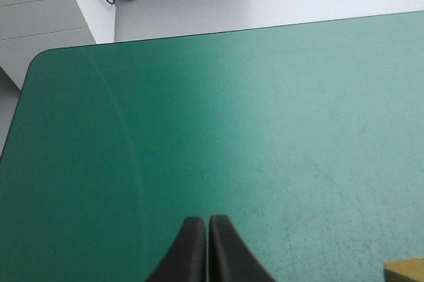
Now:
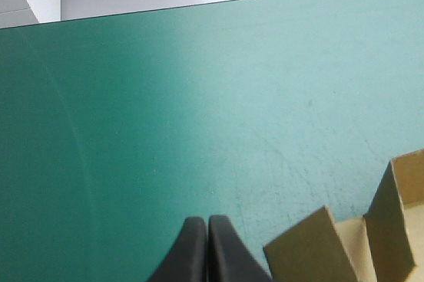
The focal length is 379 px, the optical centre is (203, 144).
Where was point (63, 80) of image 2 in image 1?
[121, 97]
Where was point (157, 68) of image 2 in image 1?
[209, 89]
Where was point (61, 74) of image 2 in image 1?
[119, 91]
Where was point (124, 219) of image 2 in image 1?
[173, 234]
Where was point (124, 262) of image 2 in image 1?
hidden
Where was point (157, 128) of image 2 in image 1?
[207, 146]
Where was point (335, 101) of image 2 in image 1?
[390, 129]
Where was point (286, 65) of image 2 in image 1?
[339, 90]
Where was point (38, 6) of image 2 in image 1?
[95, 25]
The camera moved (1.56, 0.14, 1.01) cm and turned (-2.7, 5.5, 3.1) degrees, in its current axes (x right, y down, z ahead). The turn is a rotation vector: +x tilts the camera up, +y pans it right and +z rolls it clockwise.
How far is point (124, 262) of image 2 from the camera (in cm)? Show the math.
In image 1: hidden, so can't triangulate
Estimated depth ~ 38.4 cm
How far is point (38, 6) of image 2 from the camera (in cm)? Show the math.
In image 1: (95, 25)
Lens distortion: small
Without the rotation = (95, 25) rotated by (2.7, -5.5, -3.1) degrees = (45, 8)
Shift in x = 45 - 38 = 7 px, too small to triangulate
Estimated depth ~ 125.3 cm
